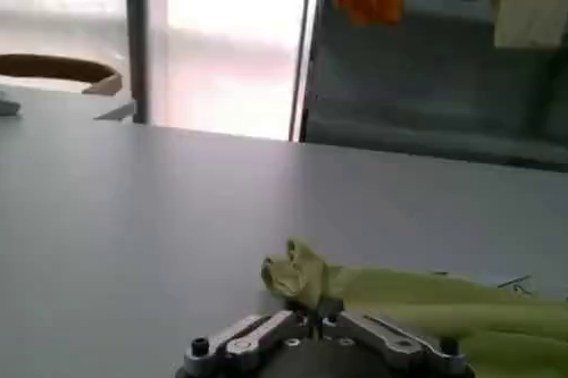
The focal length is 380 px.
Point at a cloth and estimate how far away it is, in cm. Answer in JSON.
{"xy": [532, 19], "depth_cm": 101.7}
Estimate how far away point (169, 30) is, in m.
1.57
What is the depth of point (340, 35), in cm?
136.1
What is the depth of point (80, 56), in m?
1.65
